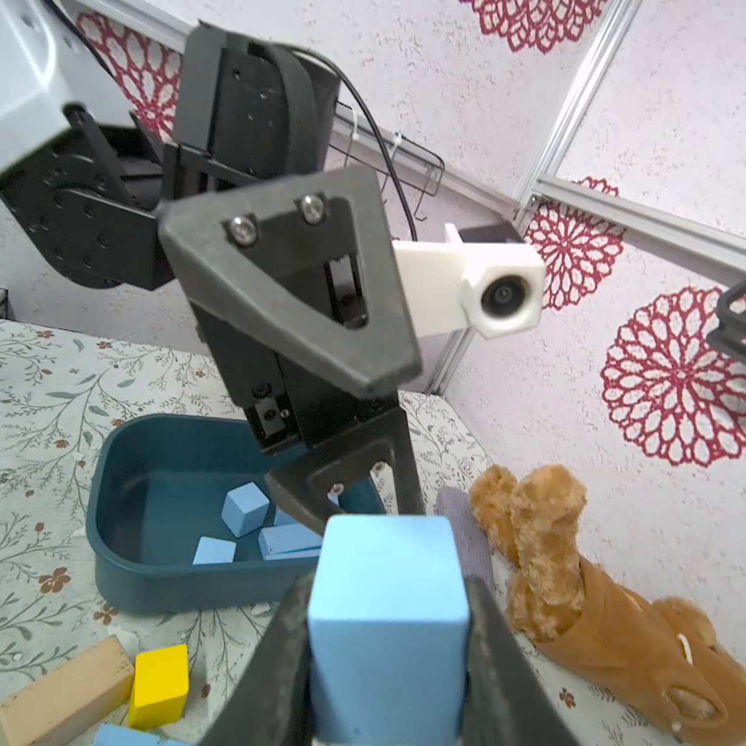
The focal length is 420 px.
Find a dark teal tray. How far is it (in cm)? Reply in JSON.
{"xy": [174, 459], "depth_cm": 42.2}
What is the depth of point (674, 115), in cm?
57.5
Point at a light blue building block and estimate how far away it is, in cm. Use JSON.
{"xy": [390, 612], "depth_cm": 7.9}
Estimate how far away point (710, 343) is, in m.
0.421
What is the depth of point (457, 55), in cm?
62.3
